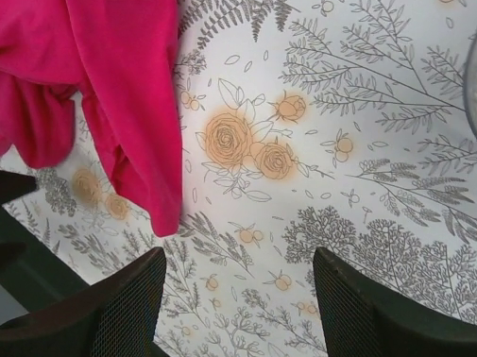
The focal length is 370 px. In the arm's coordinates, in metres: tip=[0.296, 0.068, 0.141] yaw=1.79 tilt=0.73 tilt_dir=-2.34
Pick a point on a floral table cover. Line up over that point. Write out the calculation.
Floral table cover: pixel (329, 137)
Spot straight below the gripper: (323, 189)
Gap right in the image ≈ 0.002 m
Gap up in the image ≈ 0.035 m
Image right, in the arm's axes = (cos(yaw), sin(yaw)) = (cos(1.79), sin(1.79)) = (-0.217, 0.976)
Image up, in the arm's axes = (-sin(yaw), cos(yaw)) = (-0.976, -0.217)
Move = gap right × image right + gap up × image up = 0.002 × (-0.217, 0.976) + 0.035 × (-0.976, -0.217) = (-0.035, -0.006) m
New position = tip + move = (0.296, 0.068) + (-0.035, -0.006) = (0.261, 0.062) m
Length of the move = √((-0.035)² + (-0.006)²) = 0.036 m
Lined up before moving (within 0.02 m)? 0.036 ≥ 0.02, so no
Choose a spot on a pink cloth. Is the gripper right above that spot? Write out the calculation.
Pink cloth: pixel (26, 42)
Spot straight below the gripper: (323, 189)
Gap right in the image ≈ -0.215 m
Gap up in the image ≈ 0.102 m
Image right, in the arm's axes = (cos(yaw), sin(yaw)) = (cos(1.79), sin(1.79)) = (-0.217, 0.976)
Image up, in the arm's axes = (-sin(yaw), cos(yaw)) = (-0.976, -0.217)
Move = gap right × image right + gap up × image up = -0.215 × (-0.217, 0.976) + 0.102 × (-0.976, -0.217) = (-0.053, -0.232) m
New position = tip + move = (0.296, 0.068) + (-0.053, -0.232) = (0.243, -0.164) m
Length of the move = √((-0.053)² + (-0.232)²) = 0.238 m
Lined up (within 0.02 m)? 0.238 ≥ 0.02, so no
